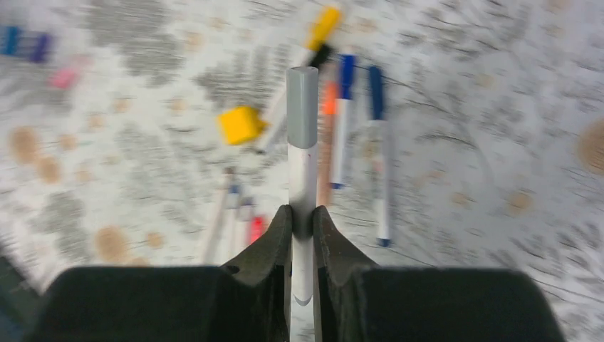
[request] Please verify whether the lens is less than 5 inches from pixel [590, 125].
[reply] no
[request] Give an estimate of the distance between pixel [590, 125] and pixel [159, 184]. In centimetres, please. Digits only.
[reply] 35.3
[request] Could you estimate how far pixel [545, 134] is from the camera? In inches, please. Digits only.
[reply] 8.7
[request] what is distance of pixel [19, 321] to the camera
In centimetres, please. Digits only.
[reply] 34.8
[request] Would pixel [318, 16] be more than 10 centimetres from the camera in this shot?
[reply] yes
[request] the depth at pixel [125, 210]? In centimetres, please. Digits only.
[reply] 30.6
